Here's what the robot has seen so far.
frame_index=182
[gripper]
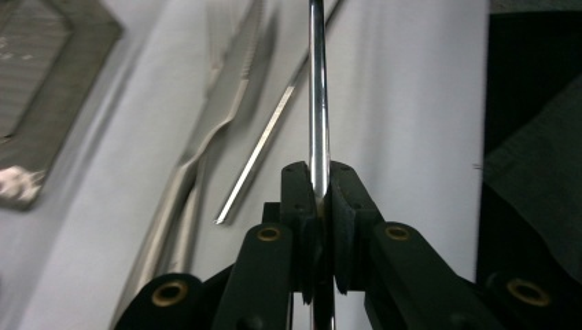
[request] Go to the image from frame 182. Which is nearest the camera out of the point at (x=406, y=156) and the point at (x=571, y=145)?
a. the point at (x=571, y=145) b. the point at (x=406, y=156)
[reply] b.
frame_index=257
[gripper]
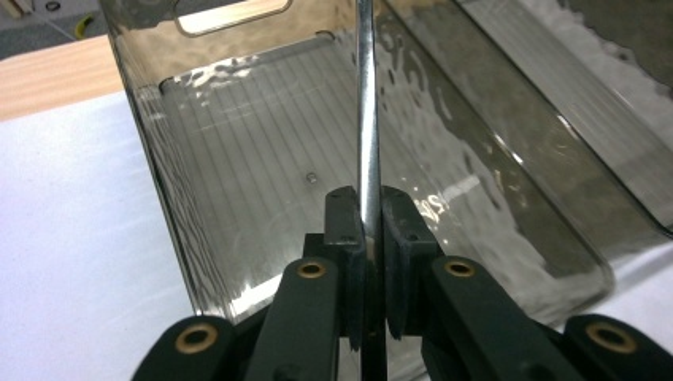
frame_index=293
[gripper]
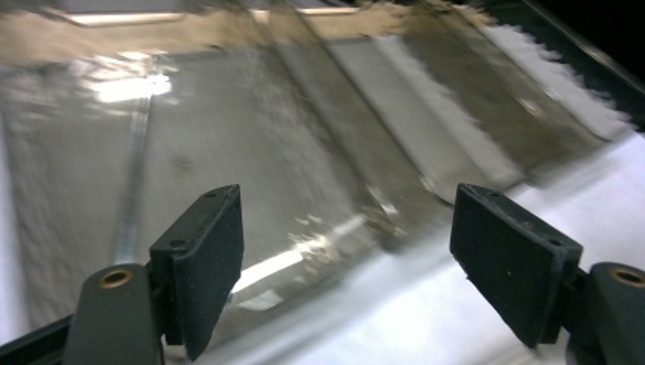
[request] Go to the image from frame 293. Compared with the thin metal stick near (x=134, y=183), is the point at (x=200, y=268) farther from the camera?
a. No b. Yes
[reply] a.
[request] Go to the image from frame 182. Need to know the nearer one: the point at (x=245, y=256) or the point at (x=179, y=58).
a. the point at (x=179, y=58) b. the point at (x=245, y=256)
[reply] b.
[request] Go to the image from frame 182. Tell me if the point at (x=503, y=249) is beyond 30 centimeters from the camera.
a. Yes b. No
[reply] b.
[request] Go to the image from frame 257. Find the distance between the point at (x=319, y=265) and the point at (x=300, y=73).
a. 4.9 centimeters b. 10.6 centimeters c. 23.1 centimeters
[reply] c.
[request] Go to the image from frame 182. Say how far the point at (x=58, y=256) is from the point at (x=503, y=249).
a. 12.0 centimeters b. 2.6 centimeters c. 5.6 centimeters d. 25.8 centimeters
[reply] d.
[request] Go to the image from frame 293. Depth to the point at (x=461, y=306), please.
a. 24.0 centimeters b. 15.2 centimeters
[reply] a.
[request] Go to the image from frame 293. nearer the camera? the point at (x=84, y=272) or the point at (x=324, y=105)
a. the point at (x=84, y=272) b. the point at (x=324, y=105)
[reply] a.
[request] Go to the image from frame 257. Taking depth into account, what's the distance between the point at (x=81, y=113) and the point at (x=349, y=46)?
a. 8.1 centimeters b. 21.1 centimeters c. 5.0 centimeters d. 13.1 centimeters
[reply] b.
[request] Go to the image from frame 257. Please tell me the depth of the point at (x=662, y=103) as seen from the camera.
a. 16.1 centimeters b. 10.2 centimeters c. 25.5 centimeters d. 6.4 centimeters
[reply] c.
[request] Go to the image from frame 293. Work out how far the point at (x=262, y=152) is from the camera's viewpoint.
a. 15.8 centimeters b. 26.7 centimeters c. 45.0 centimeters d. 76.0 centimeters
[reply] b.
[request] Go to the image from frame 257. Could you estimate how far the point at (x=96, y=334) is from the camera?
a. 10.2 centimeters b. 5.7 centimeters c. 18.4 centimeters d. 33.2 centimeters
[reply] c.
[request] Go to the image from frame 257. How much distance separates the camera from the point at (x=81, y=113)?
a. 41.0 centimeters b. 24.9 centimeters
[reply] b.
